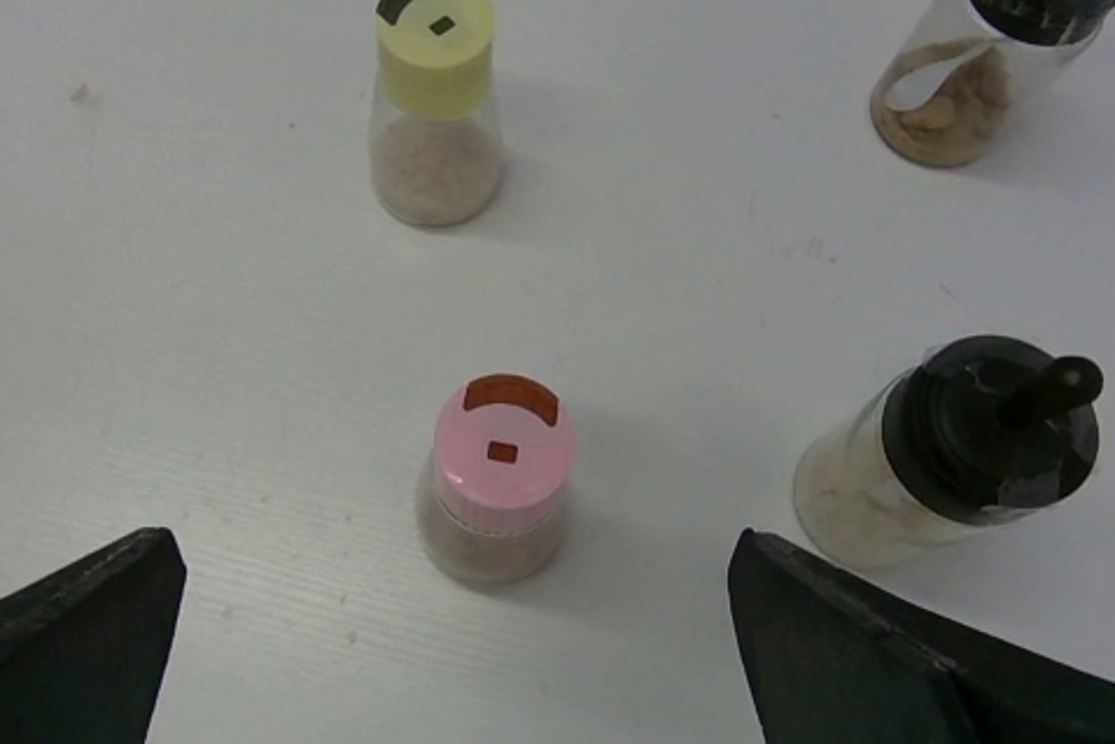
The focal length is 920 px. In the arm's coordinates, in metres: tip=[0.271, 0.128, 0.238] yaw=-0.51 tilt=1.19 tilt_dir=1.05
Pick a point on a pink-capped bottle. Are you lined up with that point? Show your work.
Pink-capped bottle: at (491, 493)
Going straight down, the gripper lands at: (447, 664)
Error right in the image ≈ 0.013 m
Error up in the image ≈ 0.044 m
Image right, in the arm's axes = (cos(yaw), sin(yaw)) = (cos(-0.51), sin(-0.51)) = (0.873, -0.488)
Image up, in the arm's axes = (-sin(yaw), cos(yaw)) = (0.488, 0.873)
Move = error right * image right + error up * image up = 0.013 * (0.873, -0.488) + 0.044 * (0.488, 0.873) = (0.033, 0.032) m
New position = tip + move = (0.271, 0.128) + (0.033, 0.032) = (0.304, 0.160) m
Length of the move = sqrt(0.033^2 + 0.032^2) = 0.046 m
Lined up (within 0.02 m)? 0.046 >= 0.02, so no
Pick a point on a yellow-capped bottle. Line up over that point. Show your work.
Yellow-capped bottle: at (435, 124)
Going straight down, the gripper lands at: (447, 664)
Error right in the image ≈ -0.005 m
Error up in the image ≈ 0.207 m
Image right, in the arm's axes = (cos(yaw), sin(yaw)) = (cos(-0.51), sin(-0.51)) = (0.873, -0.488)
Image up, in the arm's axes = (-sin(yaw), cos(yaw)) = (0.488, 0.873)
Move = error right * image right + error up * image up = -0.005 * (0.873, -0.488) + 0.207 * (0.488, 0.873) = (0.097, 0.183) m
New position = tip + move = (0.271, 0.128) + (0.097, 0.183) = (0.368, 0.311) m
Length of the move = sqrt(0.097^2 + 0.183^2) = 0.207 m
Lined up before the move (within 0.02 m)? 0.207 >= 0.02, so no
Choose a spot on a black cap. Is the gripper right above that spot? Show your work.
Black cap: at (987, 423)
Going straight down, the gripper lands at: (447, 664)
Error right in the image ≈ 0.174 m
Error up in the image ≈ 0.065 m
Image right, in the arm's axes = (cos(yaw), sin(yaw)) = (cos(-0.51), sin(-0.51)) = (0.873, -0.488)
Image up, in the arm's axes = (-sin(yaw), cos(yaw)) = (0.488, 0.873)
Move = error right * image right + error up * image up = 0.174 * (0.873, -0.488) + 0.065 * (0.488, 0.873) = (0.184, -0.028) m
New position = tip + move = (0.271, 0.128) + (0.184, -0.028) = (0.455, 0.100) m
Length of the move = sqrt(0.184^2 + (-0.028)^2) = 0.186 m
Lined up (within 0.02 m)? 0.186 >= 0.02, so no
